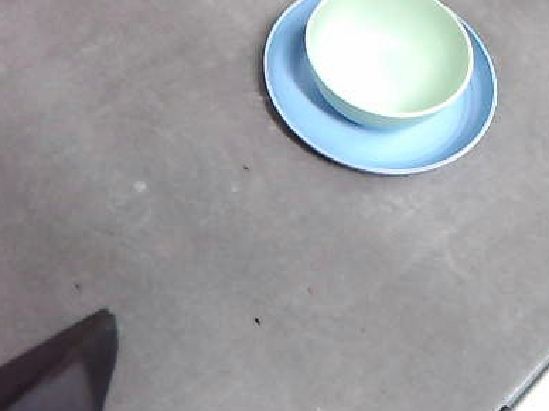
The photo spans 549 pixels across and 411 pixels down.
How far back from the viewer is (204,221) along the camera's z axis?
0.49 meters

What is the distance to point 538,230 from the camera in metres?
0.50

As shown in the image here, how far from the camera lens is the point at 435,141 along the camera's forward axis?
20.49 inches

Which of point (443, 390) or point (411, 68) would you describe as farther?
point (411, 68)

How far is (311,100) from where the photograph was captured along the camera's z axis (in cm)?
53.2

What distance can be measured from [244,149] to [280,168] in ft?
0.11

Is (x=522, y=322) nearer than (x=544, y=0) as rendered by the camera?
Yes

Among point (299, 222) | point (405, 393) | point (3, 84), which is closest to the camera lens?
point (405, 393)

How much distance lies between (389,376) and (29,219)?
27.7 cm

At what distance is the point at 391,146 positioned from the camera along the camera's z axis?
51.7cm

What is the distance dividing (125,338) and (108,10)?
28.9 centimetres

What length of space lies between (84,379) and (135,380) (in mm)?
337

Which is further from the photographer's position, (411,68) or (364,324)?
(411,68)

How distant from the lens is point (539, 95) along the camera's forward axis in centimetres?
56.0

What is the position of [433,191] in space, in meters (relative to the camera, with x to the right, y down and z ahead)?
(0.129, -0.011, 0.510)

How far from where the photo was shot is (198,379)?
17.24 inches

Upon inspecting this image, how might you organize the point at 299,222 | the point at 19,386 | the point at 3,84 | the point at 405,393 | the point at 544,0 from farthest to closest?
the point at 544,0 > the point at 3,84 > the point at 299,222 > the point at 405,393 > the point at 19,386

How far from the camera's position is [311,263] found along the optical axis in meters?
0.48

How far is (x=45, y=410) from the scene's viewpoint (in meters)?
0.10

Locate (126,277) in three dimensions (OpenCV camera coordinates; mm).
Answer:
(-102, 50, 465)

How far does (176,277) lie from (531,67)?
0.37 metres

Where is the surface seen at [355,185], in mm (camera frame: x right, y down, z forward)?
(65, -16, 507)

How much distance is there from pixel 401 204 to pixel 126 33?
0.905 ft
